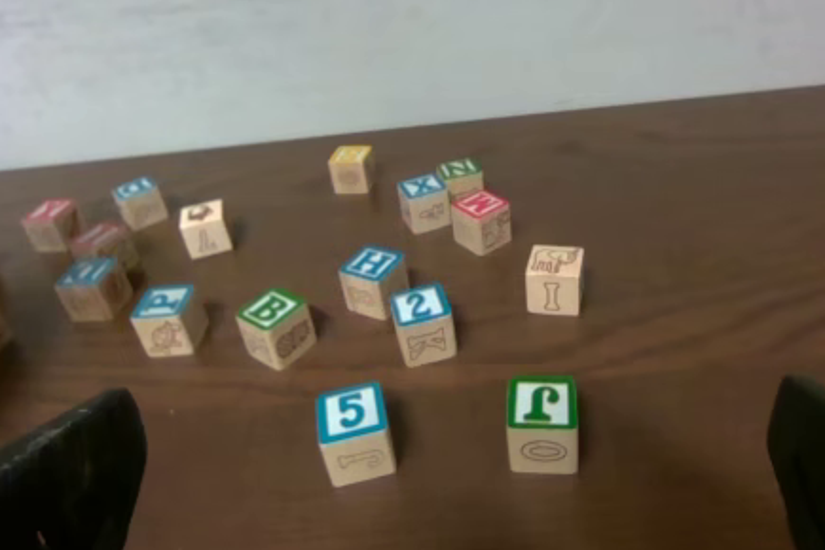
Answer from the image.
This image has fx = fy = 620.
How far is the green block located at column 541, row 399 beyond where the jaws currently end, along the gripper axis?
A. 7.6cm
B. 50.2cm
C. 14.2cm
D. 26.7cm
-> C
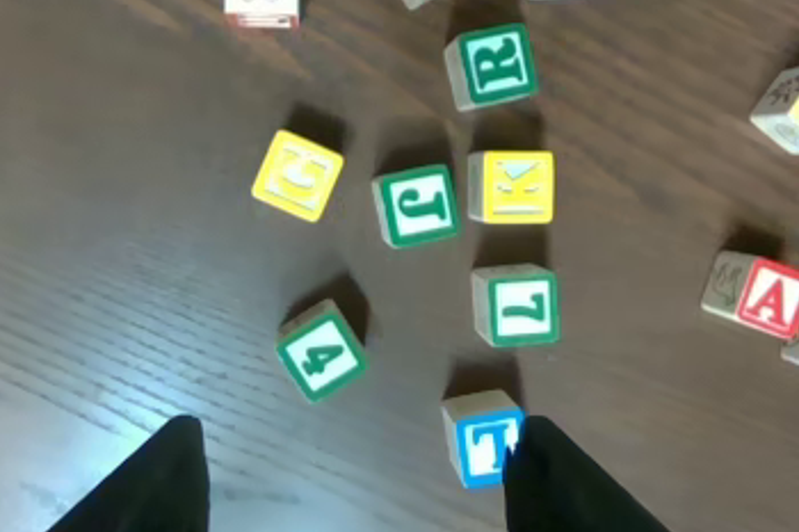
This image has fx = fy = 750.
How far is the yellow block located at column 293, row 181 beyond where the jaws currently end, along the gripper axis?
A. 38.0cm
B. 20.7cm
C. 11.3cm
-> B
